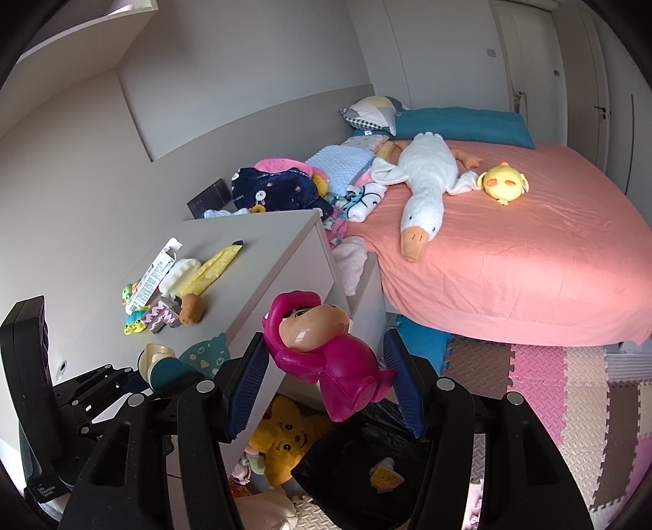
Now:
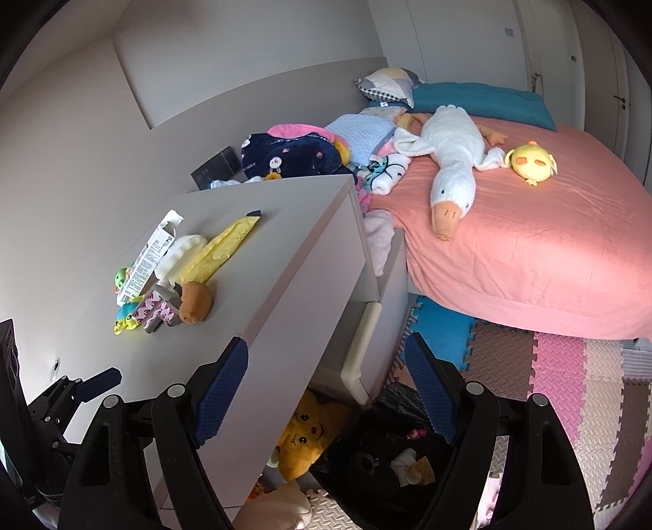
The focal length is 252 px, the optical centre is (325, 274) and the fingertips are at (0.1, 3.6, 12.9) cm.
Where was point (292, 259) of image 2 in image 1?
[264, 279]
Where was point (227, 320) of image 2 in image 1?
[215, 322]
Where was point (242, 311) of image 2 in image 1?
[226, 316]
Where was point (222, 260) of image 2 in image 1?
[212, 279]
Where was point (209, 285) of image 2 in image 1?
[203, 297]
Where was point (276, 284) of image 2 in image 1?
[251, 297]
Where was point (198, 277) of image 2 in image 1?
[194, 291]
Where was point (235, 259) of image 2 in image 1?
[222, 279]
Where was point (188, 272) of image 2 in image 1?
[186, 287]
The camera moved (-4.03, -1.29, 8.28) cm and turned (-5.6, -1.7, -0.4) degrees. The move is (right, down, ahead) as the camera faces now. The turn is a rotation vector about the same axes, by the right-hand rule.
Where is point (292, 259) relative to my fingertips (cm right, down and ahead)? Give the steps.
Same point in image 1: (264, 279)
Lens distortion: too large to triangulate
Depth ≈ 26.4 cm
Right of the camera = (x - centre x) · depth / focal length = (292 - 325) · 26.4 / 252 = -3.5 cm
Down from the camera = (y - centre y) · depth / focal length = (259 - 274) · 26.4 / 252 = -1.6 cm
Offset = (right, down, depth) - fingertips = (-3.5, -1.6, 26.4) - (0.1, 3.6, 12.9) = (-3.6, -5.2, 13.5) cm
Between the fingers? no
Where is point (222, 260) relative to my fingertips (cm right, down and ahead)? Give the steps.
Same point in image 1: (212, 279)
Lens distortion: small
Corrected for the turn = (212, 279) rotated by (5.6, 1.7, 0.4) degrees = (221, 254)
Parallax in y = 254 - 260 = -6 px, too small to triangulate
Depth ≈ 29.1 cm
Right of the camera ≈ -12.8 cm
Down from the camera ≈ -1.7 cm
Offset = (right, down, depth) - fingertips = (-12.8, -1.7, 29.1) - (0.1, 3.6, 12.9) = (-12.9, -5.3, 16.2) cm
Between the fingers? no
